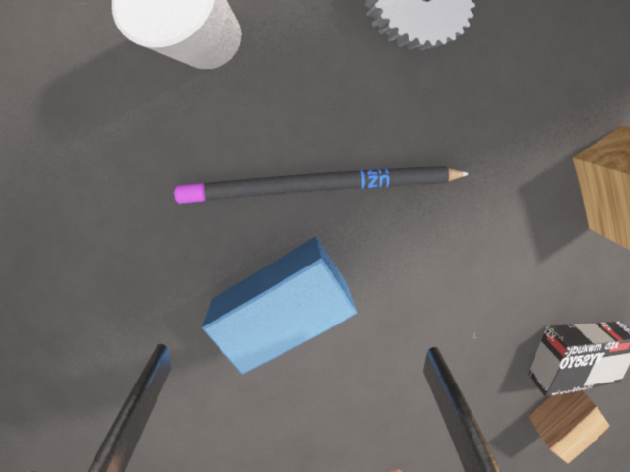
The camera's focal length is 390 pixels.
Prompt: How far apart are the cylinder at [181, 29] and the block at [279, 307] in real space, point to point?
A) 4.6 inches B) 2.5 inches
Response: A

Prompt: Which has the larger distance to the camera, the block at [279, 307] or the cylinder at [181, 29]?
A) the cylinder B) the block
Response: B

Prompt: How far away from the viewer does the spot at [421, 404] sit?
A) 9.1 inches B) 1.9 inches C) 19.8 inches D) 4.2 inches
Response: A

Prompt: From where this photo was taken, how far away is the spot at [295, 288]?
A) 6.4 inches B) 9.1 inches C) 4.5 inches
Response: A

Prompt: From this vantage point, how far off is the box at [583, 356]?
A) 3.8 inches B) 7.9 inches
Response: B

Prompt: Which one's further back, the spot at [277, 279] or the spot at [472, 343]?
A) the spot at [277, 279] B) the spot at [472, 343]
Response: B

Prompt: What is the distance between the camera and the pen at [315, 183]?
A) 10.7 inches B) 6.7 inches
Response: B

